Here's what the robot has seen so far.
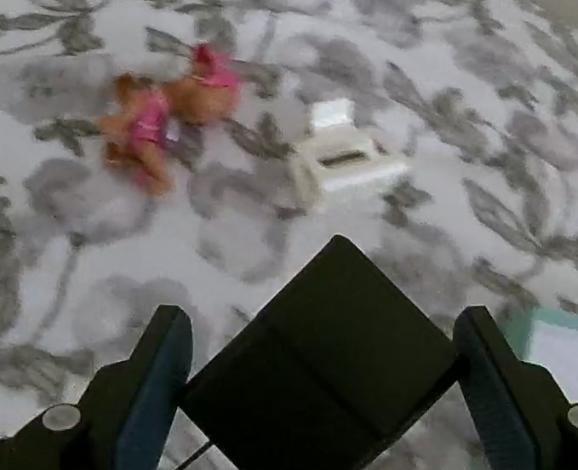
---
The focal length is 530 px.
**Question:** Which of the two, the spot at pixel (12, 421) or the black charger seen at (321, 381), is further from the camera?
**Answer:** spot at pixel (12, 421)

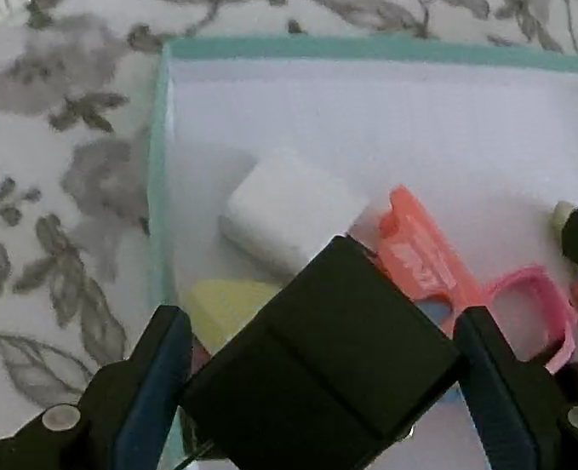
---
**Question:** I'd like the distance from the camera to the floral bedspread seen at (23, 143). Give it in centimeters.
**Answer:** 21.0

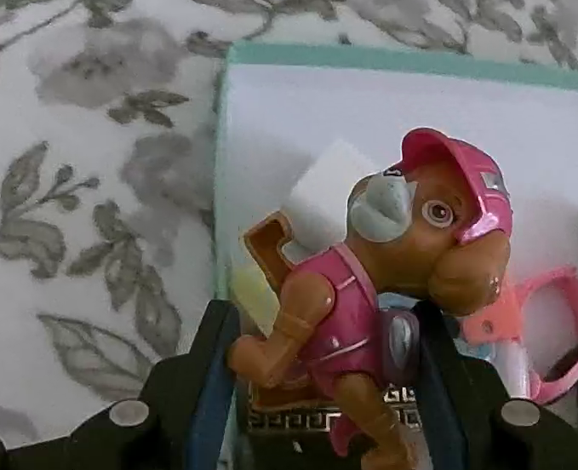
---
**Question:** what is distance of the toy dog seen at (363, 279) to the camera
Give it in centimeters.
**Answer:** 10.9

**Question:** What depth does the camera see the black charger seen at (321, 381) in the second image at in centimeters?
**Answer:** 10.1

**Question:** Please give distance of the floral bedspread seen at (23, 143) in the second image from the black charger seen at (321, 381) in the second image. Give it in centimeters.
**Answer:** 17.9

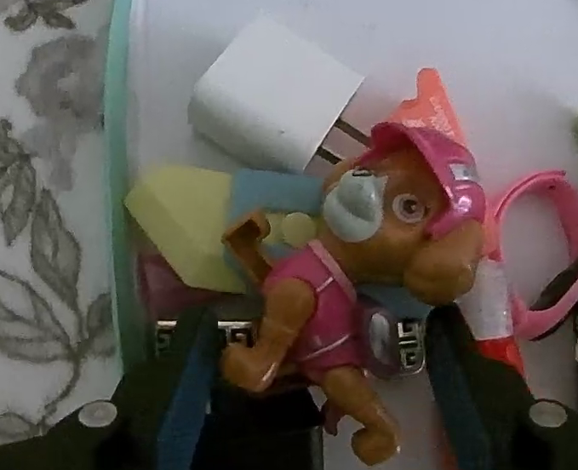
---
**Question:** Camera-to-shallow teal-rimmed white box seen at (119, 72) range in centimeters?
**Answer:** 15.2

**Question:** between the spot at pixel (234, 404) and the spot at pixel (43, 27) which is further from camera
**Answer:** spot at pixel (43, 27)

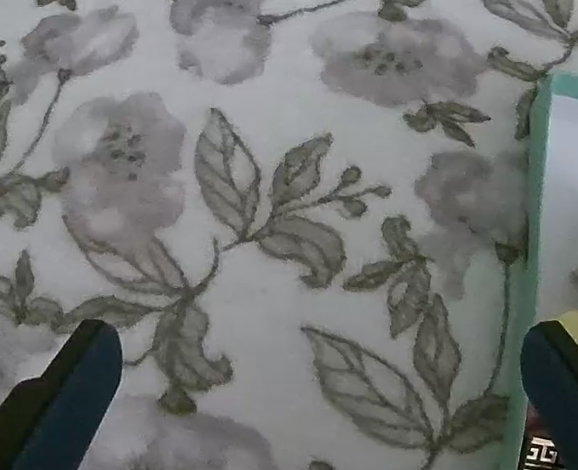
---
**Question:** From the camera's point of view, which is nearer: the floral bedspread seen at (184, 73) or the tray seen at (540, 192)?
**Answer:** tray

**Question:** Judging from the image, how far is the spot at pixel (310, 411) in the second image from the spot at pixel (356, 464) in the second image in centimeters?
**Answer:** 1.4

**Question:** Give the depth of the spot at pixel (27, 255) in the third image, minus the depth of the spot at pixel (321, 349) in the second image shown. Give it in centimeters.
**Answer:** 9.8

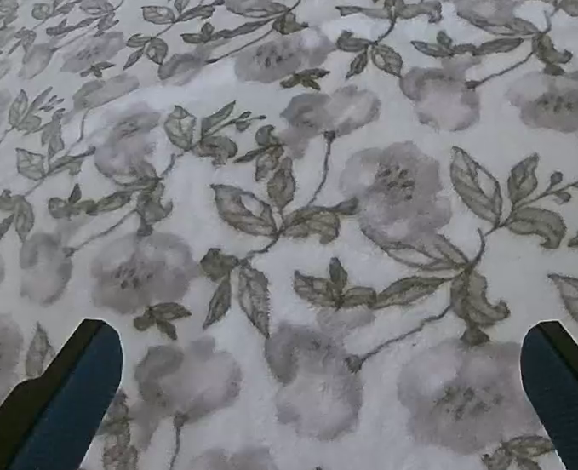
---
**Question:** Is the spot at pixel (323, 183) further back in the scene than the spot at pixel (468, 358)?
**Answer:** Yes.

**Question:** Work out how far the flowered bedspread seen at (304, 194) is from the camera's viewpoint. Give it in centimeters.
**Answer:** 31.7

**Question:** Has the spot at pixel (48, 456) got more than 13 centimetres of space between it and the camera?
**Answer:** No.

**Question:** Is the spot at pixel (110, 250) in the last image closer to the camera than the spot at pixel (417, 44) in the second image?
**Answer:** No.

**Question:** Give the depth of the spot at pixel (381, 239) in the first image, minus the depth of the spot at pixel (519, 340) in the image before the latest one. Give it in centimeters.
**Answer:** 9.7

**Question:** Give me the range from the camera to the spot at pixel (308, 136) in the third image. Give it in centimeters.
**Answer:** 23.8

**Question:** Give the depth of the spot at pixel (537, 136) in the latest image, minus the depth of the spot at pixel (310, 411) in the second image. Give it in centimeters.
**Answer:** 19.3

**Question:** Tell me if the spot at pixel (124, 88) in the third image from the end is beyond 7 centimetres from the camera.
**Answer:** Yes.

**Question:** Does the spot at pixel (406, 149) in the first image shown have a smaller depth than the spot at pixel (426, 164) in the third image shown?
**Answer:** No.

